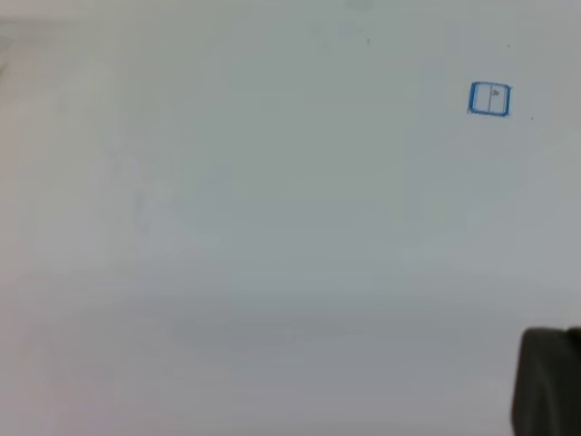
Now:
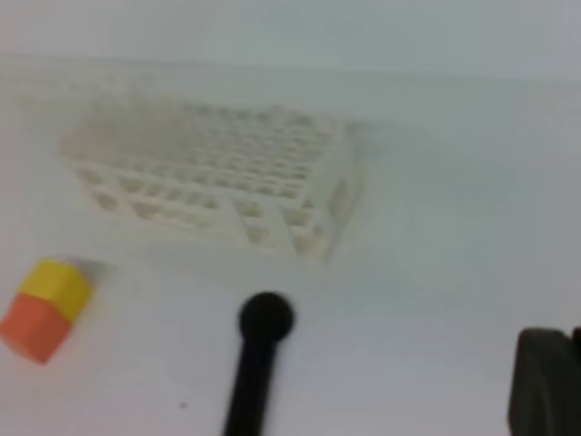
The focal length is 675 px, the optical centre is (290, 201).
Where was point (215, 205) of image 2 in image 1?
out of view
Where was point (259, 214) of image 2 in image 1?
out of view
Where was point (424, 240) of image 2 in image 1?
[93, 117]
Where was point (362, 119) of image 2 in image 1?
[25, 9]
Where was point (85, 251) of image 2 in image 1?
out of view
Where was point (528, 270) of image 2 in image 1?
[212, 138]
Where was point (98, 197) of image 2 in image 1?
out of view
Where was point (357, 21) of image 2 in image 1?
out of view
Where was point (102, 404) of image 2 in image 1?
out of view
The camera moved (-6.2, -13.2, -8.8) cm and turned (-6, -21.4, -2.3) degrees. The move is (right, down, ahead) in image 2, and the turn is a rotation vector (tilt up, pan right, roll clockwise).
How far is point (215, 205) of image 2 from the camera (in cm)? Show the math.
In image 1: out of view, so can't triangulate
Depth ~ 54.5 cm
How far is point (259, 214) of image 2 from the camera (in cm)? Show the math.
In image 1: out of view, so can't triangulate
Depth ~ 52.0 cm
